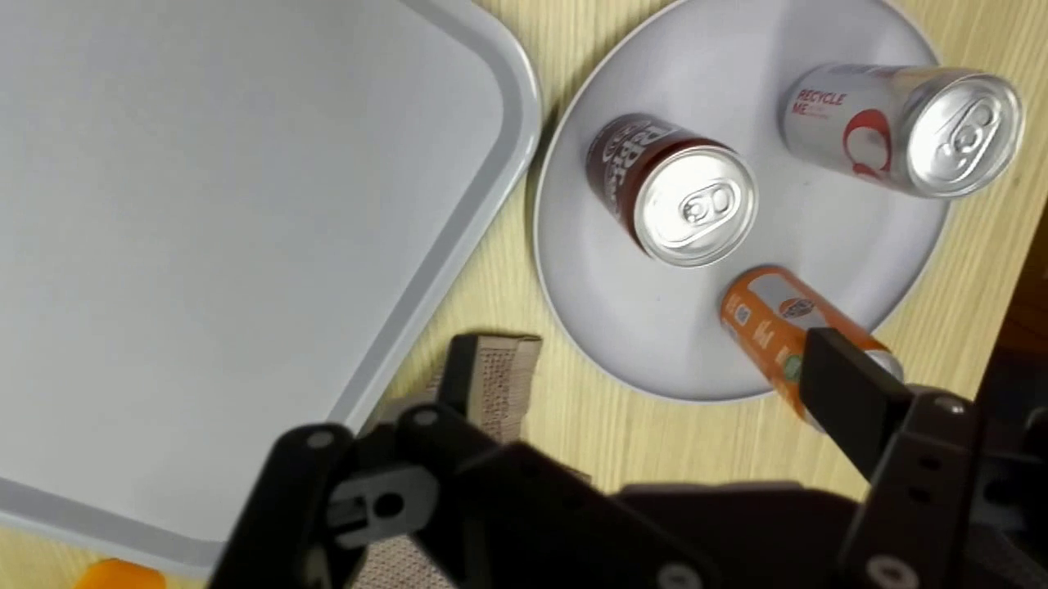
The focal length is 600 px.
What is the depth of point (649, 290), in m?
0.39
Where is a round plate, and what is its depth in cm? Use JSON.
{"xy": [707, 64], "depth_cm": 33.4}
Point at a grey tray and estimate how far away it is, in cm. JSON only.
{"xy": [267, 150], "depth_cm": 32.2}
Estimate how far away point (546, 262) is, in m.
0.36
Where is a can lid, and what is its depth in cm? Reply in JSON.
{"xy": [697, 199], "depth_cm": 25.4}
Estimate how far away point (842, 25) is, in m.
0.33
